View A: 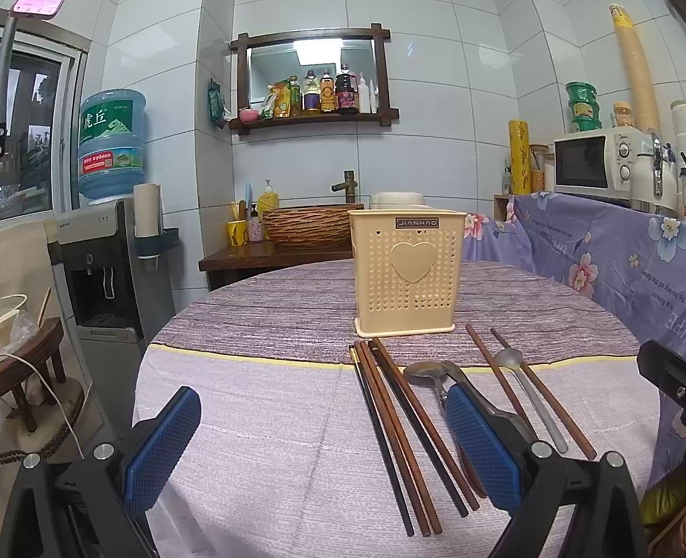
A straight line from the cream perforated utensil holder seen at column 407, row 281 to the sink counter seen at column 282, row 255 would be 678 millimeters long.
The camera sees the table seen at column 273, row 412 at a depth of 242 millimeters.
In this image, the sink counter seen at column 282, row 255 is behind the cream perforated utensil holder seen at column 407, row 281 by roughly 615 millimeters.
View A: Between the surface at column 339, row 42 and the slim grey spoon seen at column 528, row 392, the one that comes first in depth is the slim grey spoon seen at column 528, row 392.
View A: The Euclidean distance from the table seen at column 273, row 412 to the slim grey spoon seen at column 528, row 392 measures 243 millimeters.
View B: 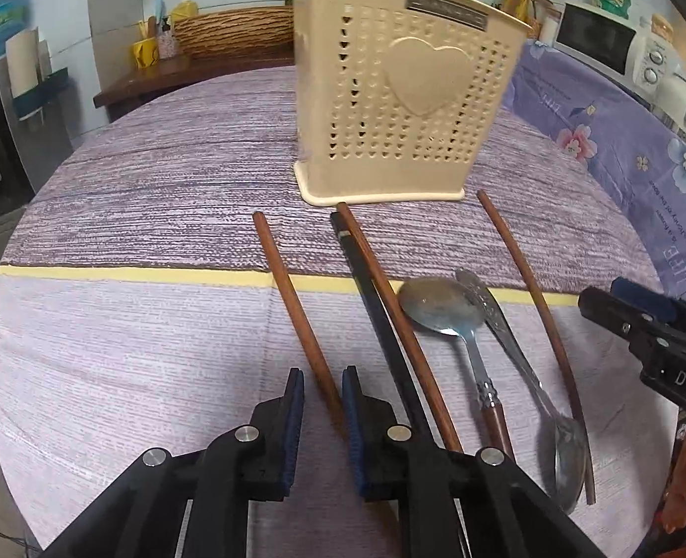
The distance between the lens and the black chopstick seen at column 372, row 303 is 154 millimeters.
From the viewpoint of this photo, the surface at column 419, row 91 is 150 millimeters away.
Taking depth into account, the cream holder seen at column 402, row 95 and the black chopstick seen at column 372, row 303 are 120 millimeters apart.
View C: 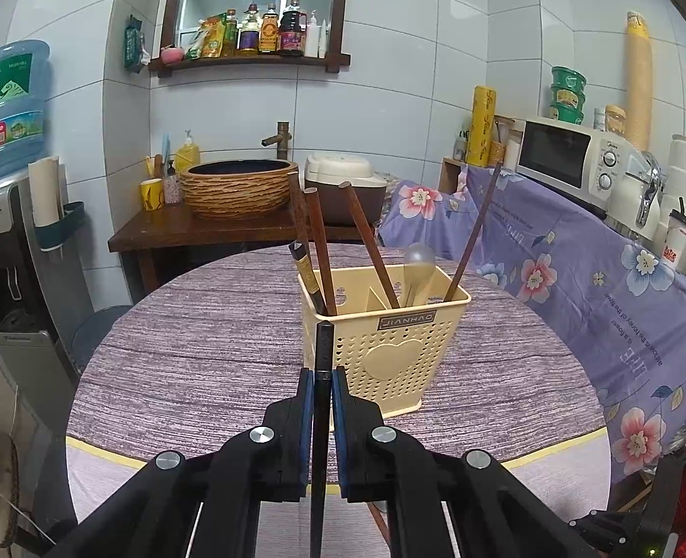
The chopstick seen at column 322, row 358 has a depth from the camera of 116 millimeters.
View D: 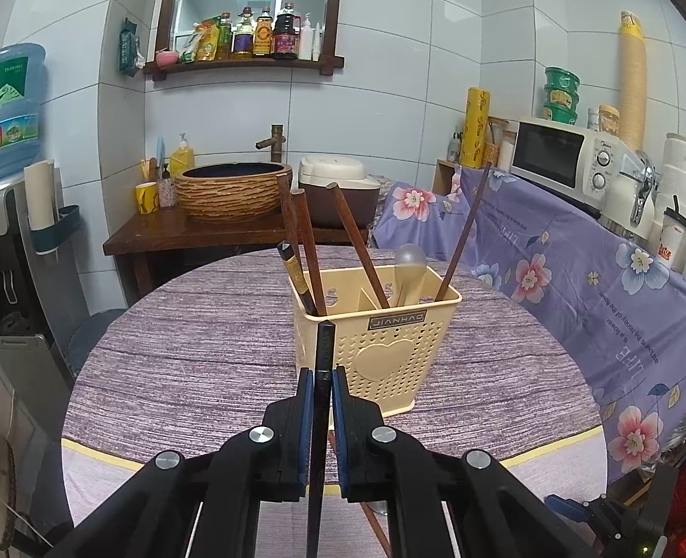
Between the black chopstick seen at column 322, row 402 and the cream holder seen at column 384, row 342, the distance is 143 millimeters.
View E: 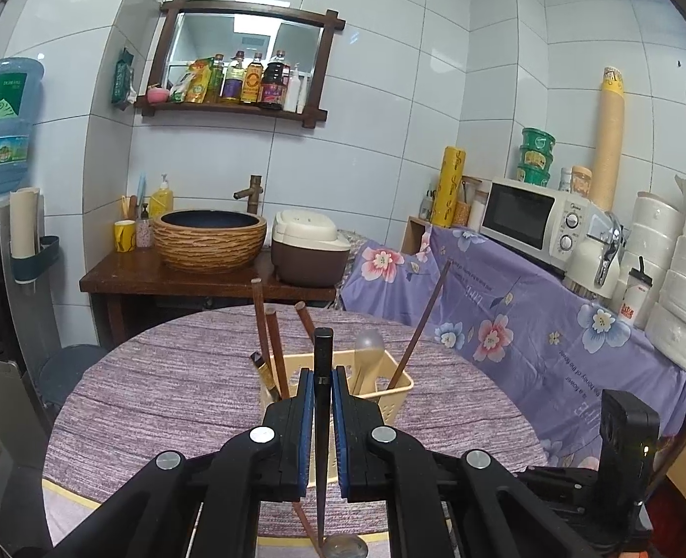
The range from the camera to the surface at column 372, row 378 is 333 millimeters.
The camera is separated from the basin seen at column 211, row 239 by 778 millimeters.
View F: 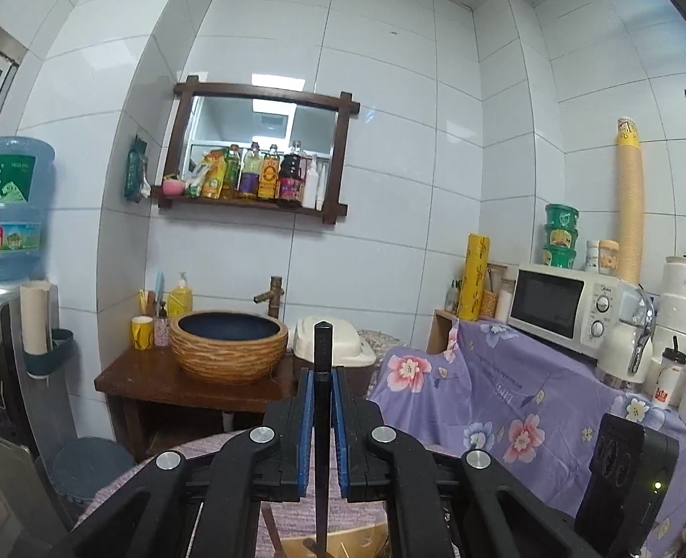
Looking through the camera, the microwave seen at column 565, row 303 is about 796 millimeters away.
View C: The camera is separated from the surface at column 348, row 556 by 173 millimeters.
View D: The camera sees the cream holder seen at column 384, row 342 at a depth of 249 millimeters.
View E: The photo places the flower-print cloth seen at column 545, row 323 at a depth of 719 millimeters.
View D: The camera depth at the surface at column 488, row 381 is 375 millimeters.
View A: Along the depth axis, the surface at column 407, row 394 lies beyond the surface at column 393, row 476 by 86 millimeters.
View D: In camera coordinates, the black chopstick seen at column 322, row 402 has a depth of 112 millimeters.
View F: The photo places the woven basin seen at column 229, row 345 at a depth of 748 millimeters.
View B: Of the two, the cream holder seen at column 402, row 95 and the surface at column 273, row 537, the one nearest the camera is the surface at column 273, row 537.
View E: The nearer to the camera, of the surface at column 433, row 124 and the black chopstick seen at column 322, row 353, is the black chopstick seen at column 322, row 353.
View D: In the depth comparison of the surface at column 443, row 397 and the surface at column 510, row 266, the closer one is the surface at column 443, row 397.
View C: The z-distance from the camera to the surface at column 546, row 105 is 866 millimeters.
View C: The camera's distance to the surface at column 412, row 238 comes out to 879 millimeters.
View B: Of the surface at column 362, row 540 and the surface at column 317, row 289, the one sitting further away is the surface at column 317, row 289.
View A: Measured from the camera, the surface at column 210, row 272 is 1052 millimeters away.
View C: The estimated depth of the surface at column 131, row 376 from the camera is 307 millimeters.
